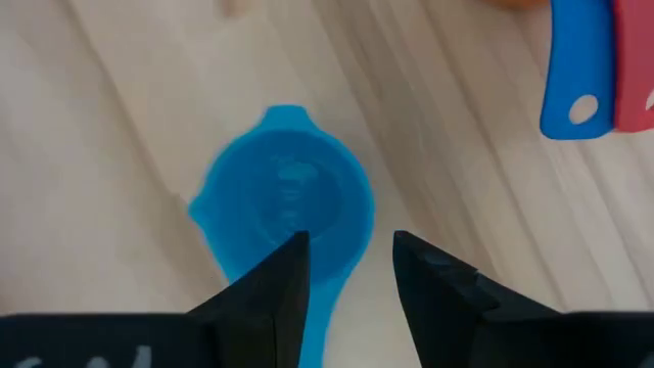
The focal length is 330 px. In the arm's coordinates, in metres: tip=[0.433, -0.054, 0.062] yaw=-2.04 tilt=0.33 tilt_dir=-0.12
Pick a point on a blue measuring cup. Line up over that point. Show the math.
Blue measuring cup: pixel (287, 185)
Going straight down, the gripper lands at: (357, 226)
Gap right in the picture: about -0.031 m
Gap up in the picture: about 0.017 m
Picture right, in the arm's axes = (cos(yaw), sin(yaw)) = (cos(-2.04), sin(-2.04)) = (-0.452, -0.892)
Picture up, in the arm's axes = (-sin(yaw), cos(yaw)) = (0.892, -0.452)
Move = gap right * picture right + gap up * picture up = -0.031 * (-0.452, -0.892) + 0.017 * (0.892, -0.452) = (0.029, 0.020) m
New position = tip + move = (0.433, -0.054) + (0.029, 0.020) = (0.462, -0.034) m
Distance to move = sqrt(0.029^2 + 0.020^2) = 0.035 m
Lined up to begin with (within 0.02 m)? 0.035 >= 0.02, so no
